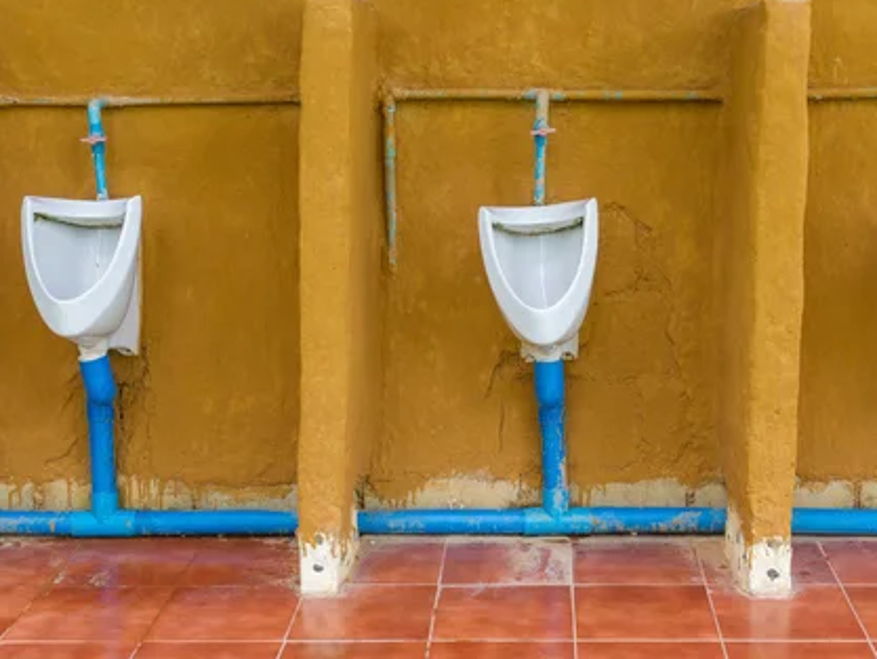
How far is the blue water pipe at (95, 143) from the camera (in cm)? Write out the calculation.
Edge pixels: (94, 98), (98, 199)
Physical size ≈ 27.5 cm
Size in pixels = √((98 - 94)² + (199 - 98)²) = 101 px
Focal length ≈ 1300 px
Depth = focal length × physical size / size in pixels = 1300 × 27.5 / 101 = 354.0 cm
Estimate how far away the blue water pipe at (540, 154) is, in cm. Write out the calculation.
Edge pixels: (541, 89), (541, 205)
Physical size ≈ 31.5 cm
Size in pixels = 205 - 89 = 116 px
Depth = focal length × physical size / size in pixels = 1300 × 31.5 / 116 = 353.0 cm
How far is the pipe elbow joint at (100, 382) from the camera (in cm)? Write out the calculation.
Edge pixels: (98, 356), (109, 404)
Physical size ≈ 13.1 cm
Size in pixels = √((109 - 98)² + (404 - 356)²) = 49 px
Depth = focal length × physical size / size in pixels = 1300 × 13.1 / 49 = 347.6 cm
